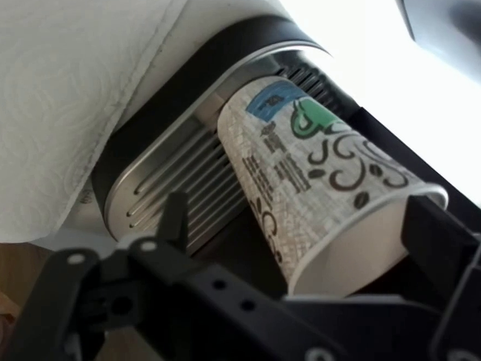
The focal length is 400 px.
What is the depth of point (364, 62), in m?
0.331
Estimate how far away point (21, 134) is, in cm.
23.7
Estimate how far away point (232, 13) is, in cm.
24.7
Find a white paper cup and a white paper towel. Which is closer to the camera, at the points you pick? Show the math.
White paper cup: pixel (329, 190), depth: about 17.8 cm
White paper towel: pixel (10, 49), depth: about 20.4 cm
Compare the depths: 17.8 < 20.4
Closer: white paper cup
